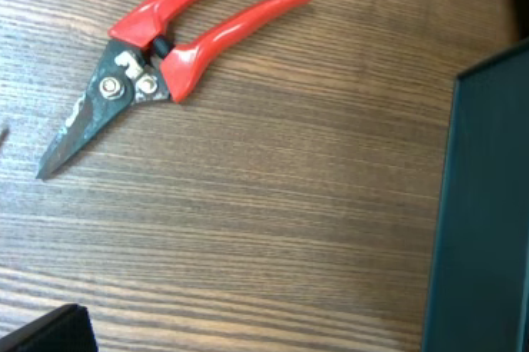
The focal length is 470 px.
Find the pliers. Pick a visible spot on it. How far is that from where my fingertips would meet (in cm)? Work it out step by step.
Where the fingertips would meet: pixel (309, 327), depth ≈ 9.5 cm
Pliers: pixel (133, 82), depth ≈ 24.0 cm
Forward = object depth − fingertip depth = 24.0 − 9.5 = 14.5 cm
Right of the fingertips ≈ -9.3 cm
Down from the fingertips ≈ -7.6 cm
Total distance = √(forward² + right² + down²) = √(14.5² + (-9.3)² + (-7.6)²) = 18.8 cm
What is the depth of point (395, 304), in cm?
27.4
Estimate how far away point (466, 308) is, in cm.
24.0
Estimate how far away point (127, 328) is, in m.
0.242
